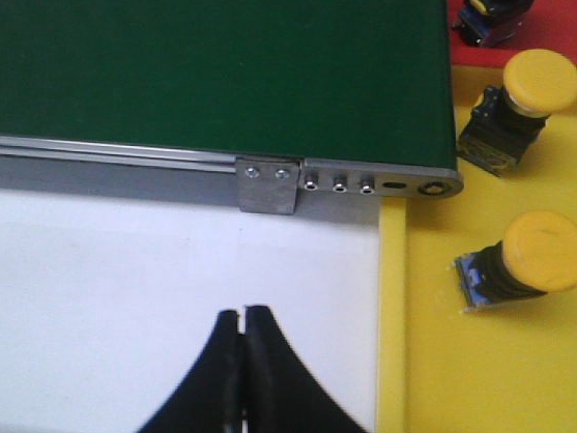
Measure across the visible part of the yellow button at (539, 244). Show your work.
True span ≈ 3.6 cm
Edges: (539, 210), (539, 289)
Apparent span = 289 - 210 = 79 px
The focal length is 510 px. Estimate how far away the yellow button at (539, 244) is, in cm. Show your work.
Depth = focal length * true span / apparent span = 510 * 3.6 / 79 = 23.2 cm
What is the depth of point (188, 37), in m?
0.285
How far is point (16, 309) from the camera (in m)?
0.301
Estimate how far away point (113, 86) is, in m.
0.275
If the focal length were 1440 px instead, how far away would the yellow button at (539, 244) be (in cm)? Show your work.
Depth = focal length * true span / apparent span = 1440 * 3.6 / 79 = 65.6 cm
